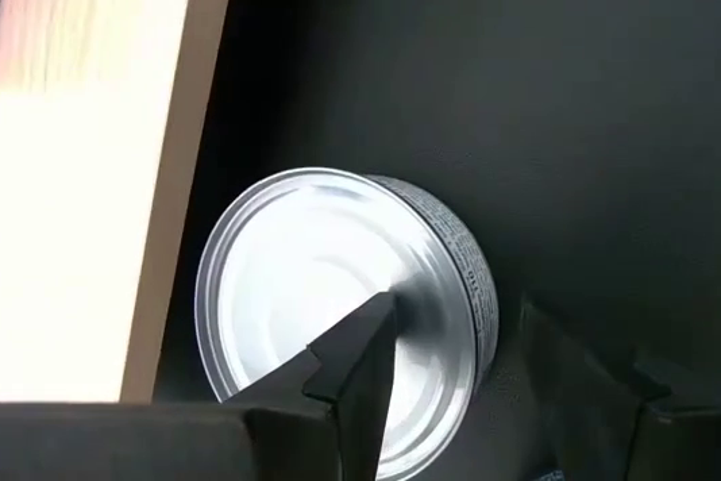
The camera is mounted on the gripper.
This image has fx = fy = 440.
The straight-line distance between the gripper tips and the tin at pixel (328, 237) is 39 mm.
